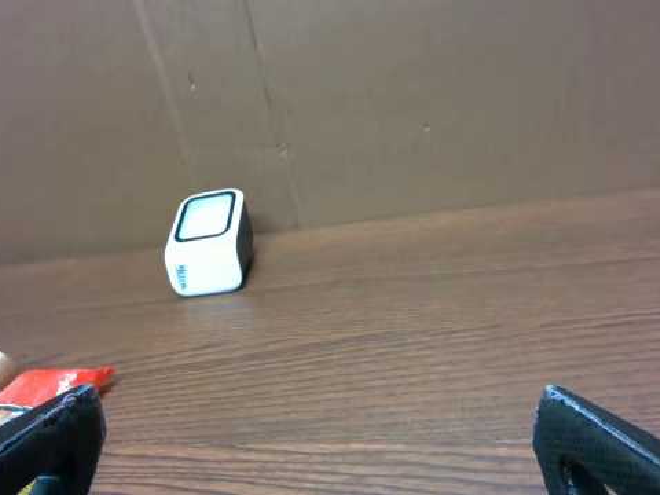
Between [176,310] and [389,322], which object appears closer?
[389,322]

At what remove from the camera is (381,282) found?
0.485 metres

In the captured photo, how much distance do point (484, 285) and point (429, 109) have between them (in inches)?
9.56

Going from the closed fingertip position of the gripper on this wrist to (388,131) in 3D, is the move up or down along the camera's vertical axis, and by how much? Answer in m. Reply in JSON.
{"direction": "up", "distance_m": 0.186}

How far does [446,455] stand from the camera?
11.26 inches

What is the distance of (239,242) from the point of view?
21.06 inches

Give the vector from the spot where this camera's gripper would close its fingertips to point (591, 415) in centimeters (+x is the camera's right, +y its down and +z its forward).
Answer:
(4.8, -0.5, -1.7)

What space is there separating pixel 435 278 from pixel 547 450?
0.389m

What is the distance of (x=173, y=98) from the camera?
1.972ft

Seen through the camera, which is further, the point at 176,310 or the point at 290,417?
the point at 176,310

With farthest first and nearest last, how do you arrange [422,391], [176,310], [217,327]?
[176,310]
[217,327]
[422,391]

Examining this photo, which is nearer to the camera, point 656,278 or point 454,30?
point 656,278

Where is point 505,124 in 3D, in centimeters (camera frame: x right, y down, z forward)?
(21.8, -15.3, 55.9)

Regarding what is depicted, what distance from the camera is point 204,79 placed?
584 millimetres

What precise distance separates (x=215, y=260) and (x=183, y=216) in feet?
0.296

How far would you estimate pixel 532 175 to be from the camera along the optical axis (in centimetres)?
58.3

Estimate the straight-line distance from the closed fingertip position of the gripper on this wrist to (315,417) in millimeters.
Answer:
257

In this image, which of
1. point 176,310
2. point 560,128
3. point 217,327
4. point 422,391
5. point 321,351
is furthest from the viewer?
point 560,128

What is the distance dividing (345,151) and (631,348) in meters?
0.393

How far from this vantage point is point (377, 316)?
17.02 inches

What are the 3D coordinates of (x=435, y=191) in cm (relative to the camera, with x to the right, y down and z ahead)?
(14.3, -7.6, 61.2)

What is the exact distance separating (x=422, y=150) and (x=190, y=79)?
0.323 m

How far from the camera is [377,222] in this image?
62.9cm

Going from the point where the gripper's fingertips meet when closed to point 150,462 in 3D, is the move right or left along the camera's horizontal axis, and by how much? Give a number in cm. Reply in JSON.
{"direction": "left", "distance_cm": 12.9}

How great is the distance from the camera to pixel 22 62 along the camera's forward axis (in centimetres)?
60.8

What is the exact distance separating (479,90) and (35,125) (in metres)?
0.633

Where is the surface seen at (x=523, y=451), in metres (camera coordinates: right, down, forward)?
(0.119, 0.127, 0.279)
